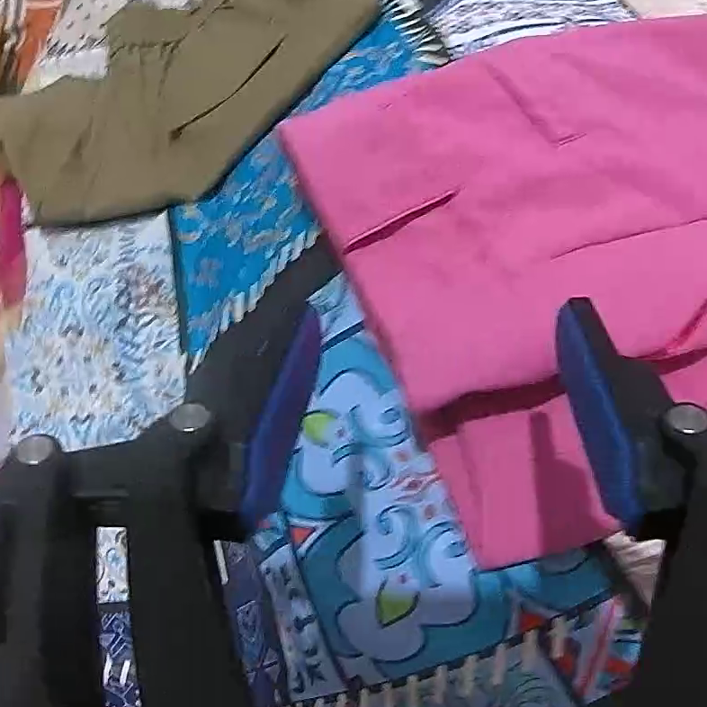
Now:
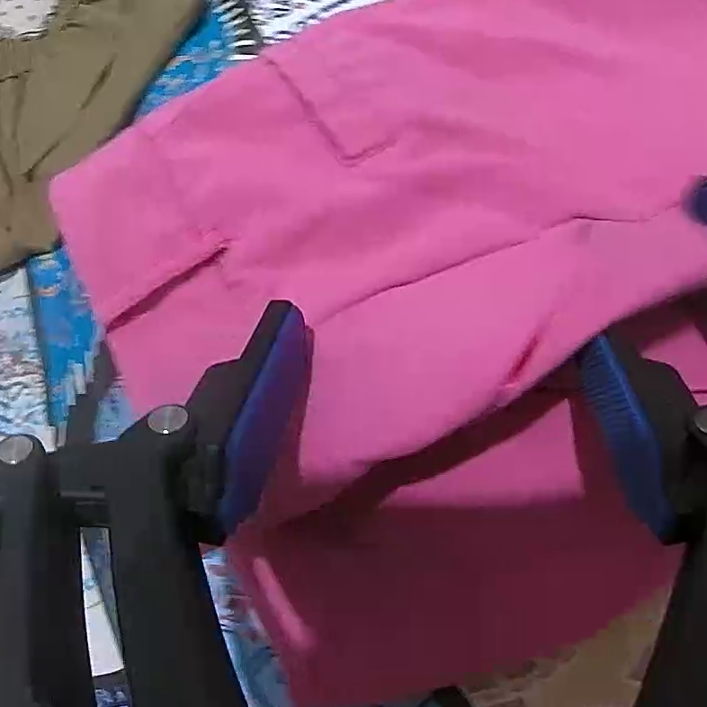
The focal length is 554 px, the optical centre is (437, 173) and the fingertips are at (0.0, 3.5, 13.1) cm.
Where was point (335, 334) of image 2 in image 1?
[554, 272]
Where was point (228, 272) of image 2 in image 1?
[458, 213]
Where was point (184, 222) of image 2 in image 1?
[420, 170]
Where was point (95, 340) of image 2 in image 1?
[270, 272]
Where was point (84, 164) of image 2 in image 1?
[310, 116]
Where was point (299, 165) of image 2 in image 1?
[514, 140]
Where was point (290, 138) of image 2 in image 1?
[505, 119]
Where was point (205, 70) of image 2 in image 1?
[386, 66]
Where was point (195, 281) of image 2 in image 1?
[429, 217]
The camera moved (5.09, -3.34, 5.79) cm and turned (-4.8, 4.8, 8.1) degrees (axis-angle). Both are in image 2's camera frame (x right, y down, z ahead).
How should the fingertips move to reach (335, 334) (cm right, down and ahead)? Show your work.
In image 1: (554, 272)
Lens distortion: small
Without the rotation = (554, 272) rotated by (4.8, -4.8, -8.1) degrees = (515, 210)
Shift in x = 515 − 335 = 180 px
Pixels from centre = 515 − 437 = 78 px
Depth = (focal length × move right − pixels from centre × move ahead) ÷ shift = (554 × 5.09 − 78 × 5.79) ÷ 180 = (2819.86 − 451.62) ÷ 180 = 2368.24 ÷ 180 = 13.2 cm
Right of the camera ≈ -2.5 cm
Down from the camera ≈ 4.0 cm
Offset = (right, down, depth) − fingertips = (-2.5, 4.0, 13.2) − (0.0, 3.5, 13.1) = (-2.5, 0.5, 0.1) cm
If I closed now, would that point be between the fingertips? maybe
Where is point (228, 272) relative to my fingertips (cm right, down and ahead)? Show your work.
In image 1: (458, 213)
Lens distortion: too large to triangulate
Estimated depth ≈ 15.1 cm
Right of the camera ≈ -6.1 cm
Down from the camera ≈ 2.9 cm
Offset = (right, down, depth) − fingertips = (-6.1, 2.9, 15.1) − (0.0, 3.5, 13.1) = (-6.1, -0.6, 2.0) cm
If I closed now, would that point be between the fingertips? no
